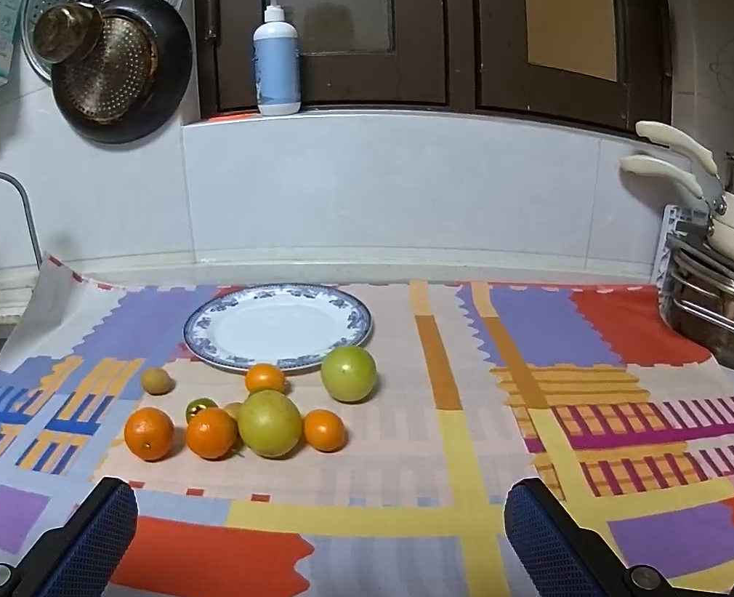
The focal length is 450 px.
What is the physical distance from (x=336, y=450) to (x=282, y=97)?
451 millimetres

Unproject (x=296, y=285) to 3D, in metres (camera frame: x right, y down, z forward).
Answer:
(-0.098, -0.019, 0.615)

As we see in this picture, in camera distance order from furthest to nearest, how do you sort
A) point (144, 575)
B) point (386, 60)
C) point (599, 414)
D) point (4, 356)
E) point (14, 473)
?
point (386, 60) → point (4, 356) → point (599, 414) → point (14, 473) → point (144, 575)

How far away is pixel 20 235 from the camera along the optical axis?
0.597 m

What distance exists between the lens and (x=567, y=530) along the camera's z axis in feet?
0.261

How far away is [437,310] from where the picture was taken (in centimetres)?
57.9

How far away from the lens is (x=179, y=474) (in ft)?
0.982

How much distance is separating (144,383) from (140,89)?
14.97 inches

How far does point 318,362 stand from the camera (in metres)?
0.432

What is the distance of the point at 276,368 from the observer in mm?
398

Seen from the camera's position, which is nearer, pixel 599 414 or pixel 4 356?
pixel 599 414

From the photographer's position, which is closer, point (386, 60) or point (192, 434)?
point (192, 434)

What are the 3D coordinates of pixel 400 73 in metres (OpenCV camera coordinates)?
(0.054, -0.326, 0.589)

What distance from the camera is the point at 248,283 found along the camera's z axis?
62.6cm

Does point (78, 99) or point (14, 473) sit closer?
point (14, 473)

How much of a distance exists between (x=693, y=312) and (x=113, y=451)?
2.229 feet

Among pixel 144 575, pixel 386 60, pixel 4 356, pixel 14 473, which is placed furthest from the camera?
pixel 386 60

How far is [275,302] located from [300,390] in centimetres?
20.3

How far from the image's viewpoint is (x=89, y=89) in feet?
1.555

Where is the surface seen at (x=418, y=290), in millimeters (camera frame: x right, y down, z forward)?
(71, -11, 613)

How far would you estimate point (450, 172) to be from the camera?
1.910 ft

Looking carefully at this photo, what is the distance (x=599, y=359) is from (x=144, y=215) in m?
0.641

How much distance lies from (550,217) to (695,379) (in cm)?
30.1
